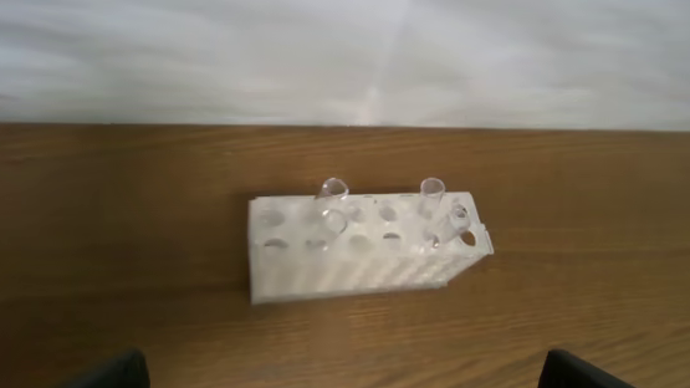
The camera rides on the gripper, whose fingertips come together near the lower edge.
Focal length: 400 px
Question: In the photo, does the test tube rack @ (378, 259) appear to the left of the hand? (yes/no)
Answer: no

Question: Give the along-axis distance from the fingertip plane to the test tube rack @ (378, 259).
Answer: 0.193 meters

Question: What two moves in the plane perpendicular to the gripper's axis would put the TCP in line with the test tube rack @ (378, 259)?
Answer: 0.016 meters right; 0.086 meters down

